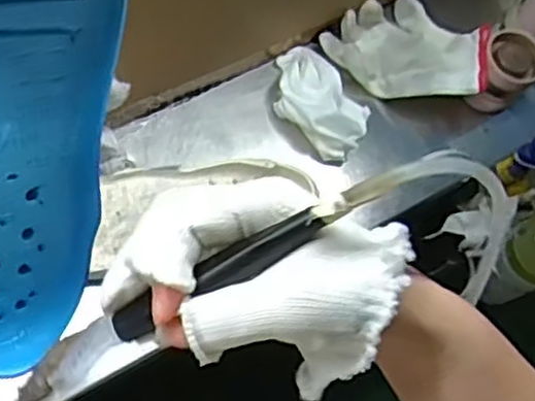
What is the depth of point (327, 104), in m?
0.736
